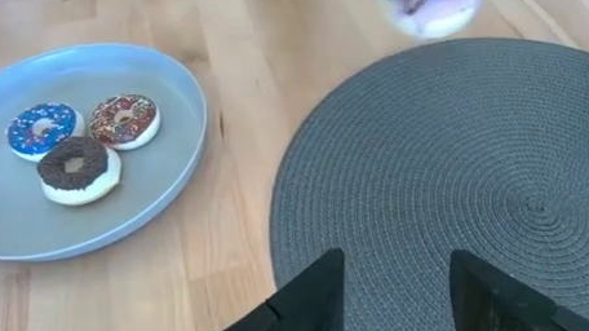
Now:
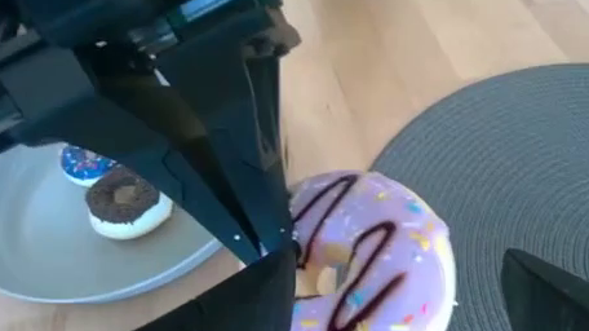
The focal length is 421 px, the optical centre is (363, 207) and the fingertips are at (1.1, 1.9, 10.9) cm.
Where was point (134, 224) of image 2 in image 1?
[86, 190]
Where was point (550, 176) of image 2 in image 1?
[446, 133]
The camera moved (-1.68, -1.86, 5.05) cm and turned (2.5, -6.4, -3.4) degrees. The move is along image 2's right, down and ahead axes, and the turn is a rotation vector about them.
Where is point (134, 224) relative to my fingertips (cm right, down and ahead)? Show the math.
Same point in image 1: (86, 190)
Lens distortion: small
Without the rotation = (86, 190) rotated by (-2.5, 6.4, 3.4) degrees = (150, 195)
Parallax in y = 195 - 224 = -29 px
Pixels from centre = 195 - 207 = -12 px
Depth = (focal length * move down - pixels from centre * move ahead) / parallax = (421 * (-1.86) - (-12) * 5.05) / (-29) = (-783.06 - (-60.6)) / (-29) = -722.46 / (-29) = 24.9 cm
Right of the camera = (x - centre x) * depth / focal length = (134 - 363) * 24.9 / 421 = -13.5 cm
Down from the camera = (y - centre y) * depth / focal length = (224 - 207) * 24.9 / 421 = 1.0 cm
From the fingertips = (right, down, depth) - fingertips = (-13.5, 1.0, 24.9) - (1.1, 1.9, 10.9) = (-14.6, -0.9, 14.0) cm
Would closing now pinch that exact spot? no
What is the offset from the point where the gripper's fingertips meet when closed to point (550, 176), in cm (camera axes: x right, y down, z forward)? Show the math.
Same point in image 1: (446, 133)
Lens distortion: small
Without the rotation = (446, 133) rotated by (-2.5, 6.4, 3.4) degrees = (499, 156)
Parallax in x = 499 - 550 = -51 px
Pixels from centre = 499 - 363 = 136 px
Depth = (focal length * move right - pixels from centre * move ahead) / parallax = (421 * (-1.68) - 136 * 5.05) / (-51) = (-707.28 - 686.8) / (-51) = -1394.08 / (-51) = 27.3 cm
Right of the camera ~ 12.3 cm
Down from the camera ~ -2.0 cm
From the fingertips = (right, down, depth) - fingertips = (12.3, -2.0, 27.3) - (1.1, 1.9, 10.9) = (11.2, -3.9, 16.4) cm
Would closing now pinch that exact spot? no
